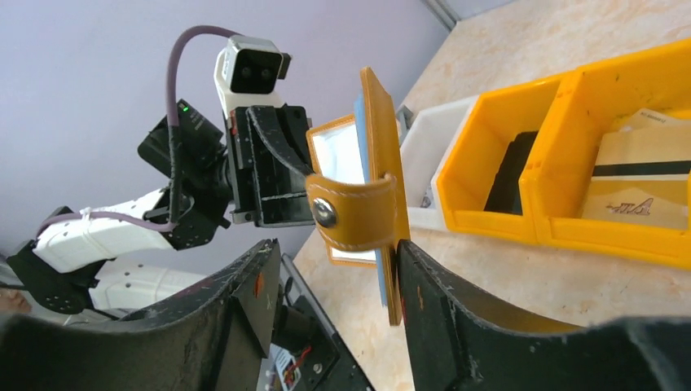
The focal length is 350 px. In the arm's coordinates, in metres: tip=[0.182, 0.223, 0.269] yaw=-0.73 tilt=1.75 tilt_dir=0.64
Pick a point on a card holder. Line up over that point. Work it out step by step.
Card holder: at (358, 208)
Going straight down, the gripper lands: below the image
Offset right in the image ≈ 0.029 m
Offset up in the image ≈ -0.018 m (measured in the arm's xy plane; from this camera angle, the point appears above the landing spot)
Image right, in the arm's axes = (cos(yaw), sin(yaw)) = (cos(-0.73), sin(-0.73)) = (0.745, -0.667)
Image up, in the arm's axes = (-sin(yaw), cos(yaw)) = (0.667, 0.745)
Move = offset right * image right + offset up * image up = 0.029 * (0.745, -0.667) + (-0.018) * (0.667, 0.745) = (0.010, -0.033) m
Target = tip + move = (0.182, 0.223) + (0.010, -0.033) = (0.192, 0.190) m
Length of the move = sqrt(0.010^2 + (-0.033)^2) = 0.034 m
Already lined up (within 0.02 m)? 0.034 >= 0.02, so no
